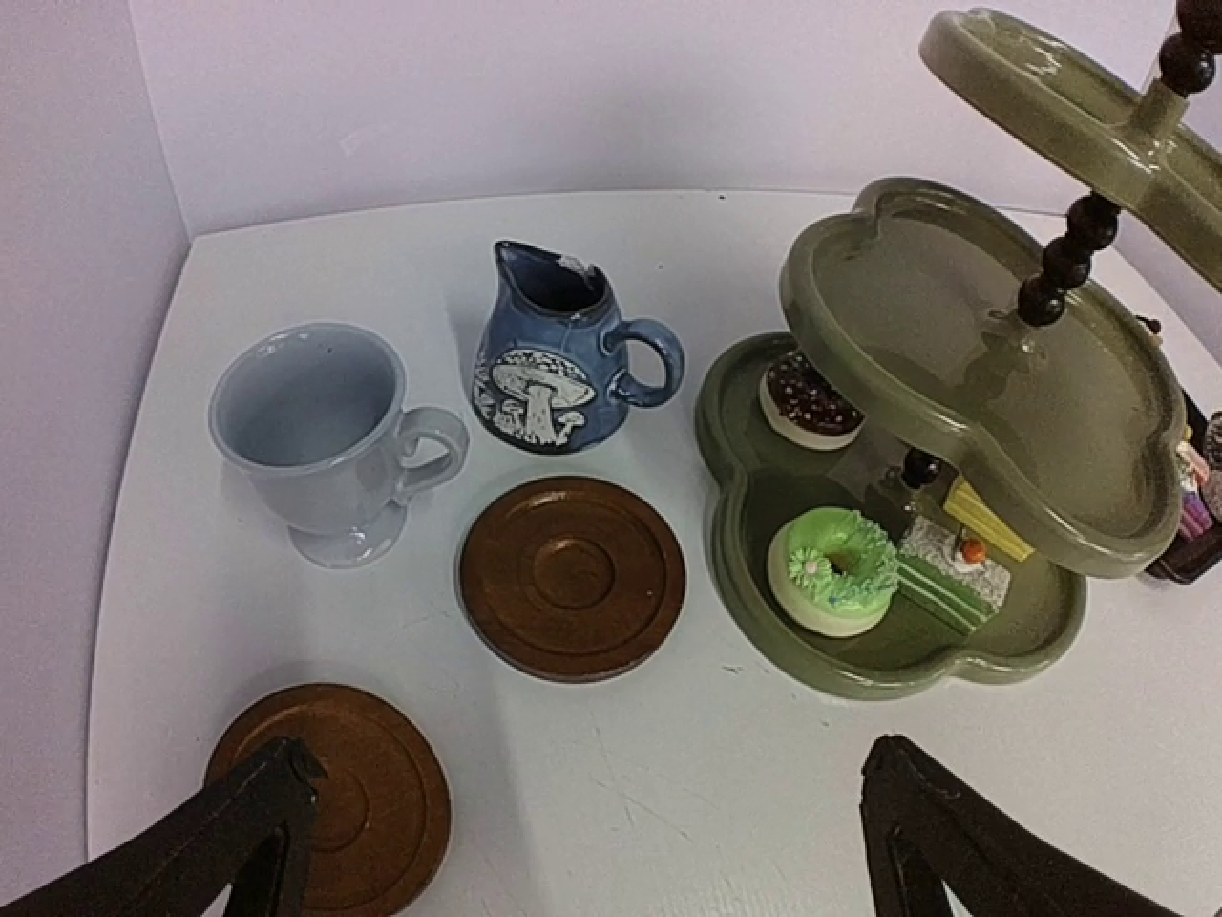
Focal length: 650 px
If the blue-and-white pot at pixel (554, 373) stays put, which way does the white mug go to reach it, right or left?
Right.

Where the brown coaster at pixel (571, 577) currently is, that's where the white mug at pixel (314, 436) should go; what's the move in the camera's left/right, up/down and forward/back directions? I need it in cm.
Right 12.9 centimetres, then down 6.9 centimetres, then forward 0.8 centimetres.

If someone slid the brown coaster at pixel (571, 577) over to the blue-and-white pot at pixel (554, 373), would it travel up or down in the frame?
Up.

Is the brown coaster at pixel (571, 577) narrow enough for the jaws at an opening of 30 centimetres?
Yep.

